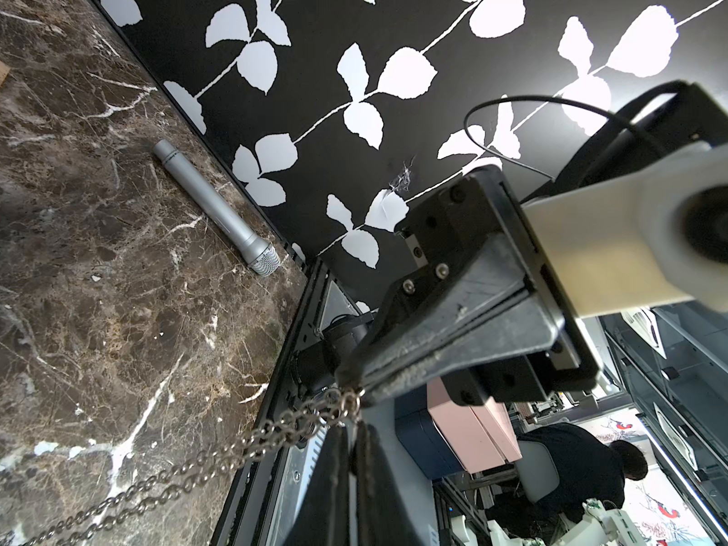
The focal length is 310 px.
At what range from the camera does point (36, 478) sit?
20.2 cm

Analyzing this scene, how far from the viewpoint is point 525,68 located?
560 mm

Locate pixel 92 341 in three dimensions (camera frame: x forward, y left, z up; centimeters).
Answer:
(26.2, 24.1, -5.7)

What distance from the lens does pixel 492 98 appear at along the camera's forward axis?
0.583 metres

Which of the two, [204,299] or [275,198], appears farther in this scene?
[275,198]

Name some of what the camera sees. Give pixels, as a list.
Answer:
- jewelry chain (206, 465)

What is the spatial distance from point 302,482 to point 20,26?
612 millimetres

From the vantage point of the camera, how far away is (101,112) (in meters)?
0.372

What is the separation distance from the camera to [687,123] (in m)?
0.133

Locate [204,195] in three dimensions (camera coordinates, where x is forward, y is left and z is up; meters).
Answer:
(0.437, 0.236, 0.107)

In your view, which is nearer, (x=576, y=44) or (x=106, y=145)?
(x=106, y=145)

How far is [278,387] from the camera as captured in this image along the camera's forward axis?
42.8 cm

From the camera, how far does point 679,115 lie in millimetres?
135

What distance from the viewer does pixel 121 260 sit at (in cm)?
31.5

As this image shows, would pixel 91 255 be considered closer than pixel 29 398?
No

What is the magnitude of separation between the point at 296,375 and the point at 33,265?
312 millimetres

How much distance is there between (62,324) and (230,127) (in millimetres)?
479

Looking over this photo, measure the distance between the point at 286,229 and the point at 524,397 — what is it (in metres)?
0.641
